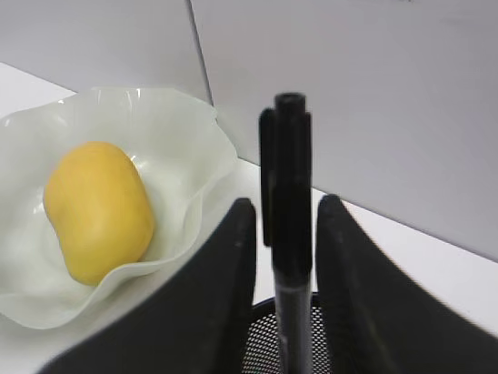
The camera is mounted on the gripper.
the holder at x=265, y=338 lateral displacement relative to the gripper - 0.4 inches to the left
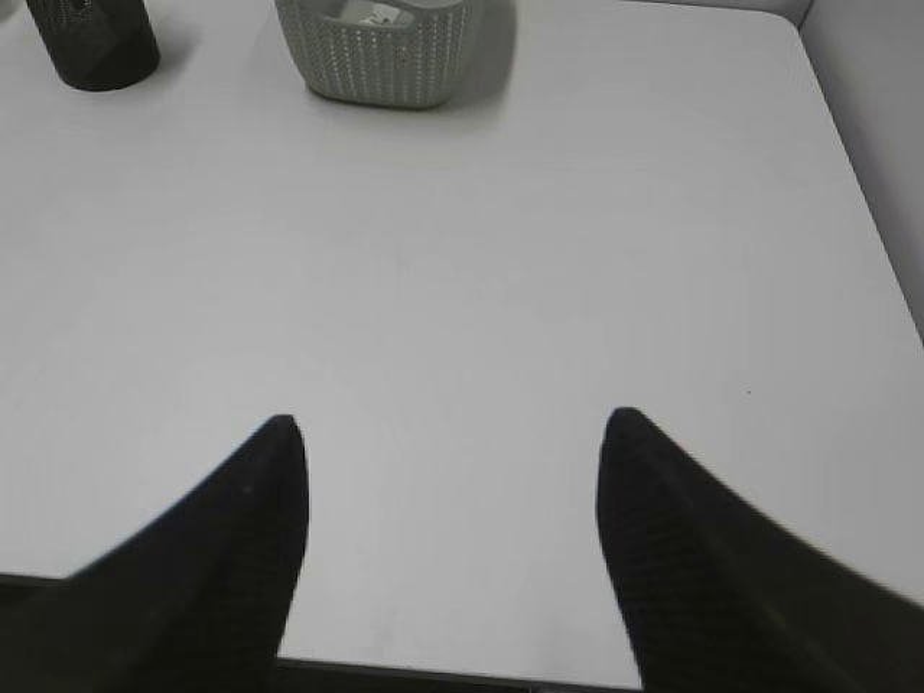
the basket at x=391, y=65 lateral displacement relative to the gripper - 1.5 inches to the left
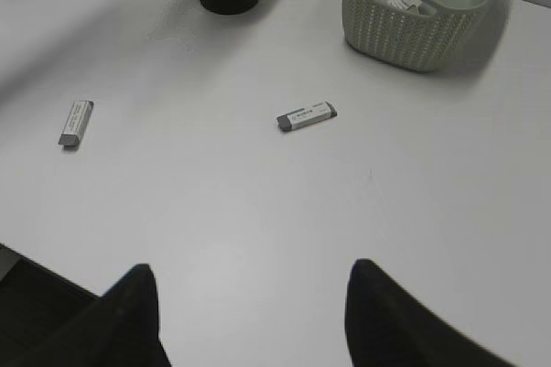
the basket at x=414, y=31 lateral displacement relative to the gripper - 6.5 inches to the right
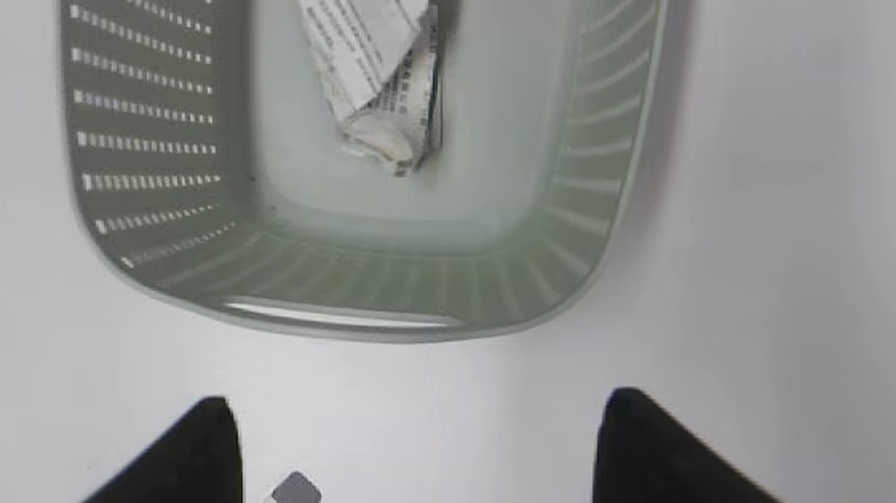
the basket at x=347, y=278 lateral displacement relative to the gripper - 0.8 inches to the left
